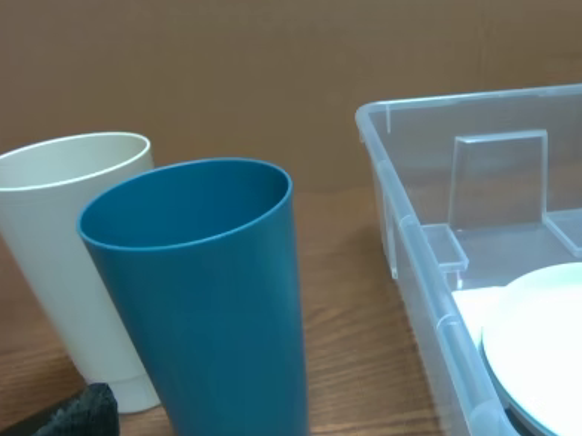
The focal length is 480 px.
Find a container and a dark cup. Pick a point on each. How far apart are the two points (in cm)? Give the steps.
Container: at (536, 178), depth ≈ 48.1 cm
Dark cup: at (189, 221), depth ≈ 25.3 cm
Offset in the image plane ≈ 27.1 cm
Depth offset = 48.1 - 25.3 = 22.8 cm
Distance = √(offset in the image plane² + depth offset²) = √(27.1² + 22.8²) = 35.4 cm
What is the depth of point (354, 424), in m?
0.300
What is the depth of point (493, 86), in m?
0.593
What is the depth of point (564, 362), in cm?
29.9
